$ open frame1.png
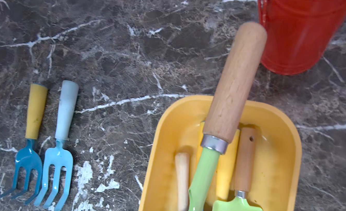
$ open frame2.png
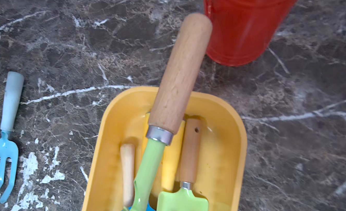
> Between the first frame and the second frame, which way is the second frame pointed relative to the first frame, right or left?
right
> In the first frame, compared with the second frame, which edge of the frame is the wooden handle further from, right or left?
left
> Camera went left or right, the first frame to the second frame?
right
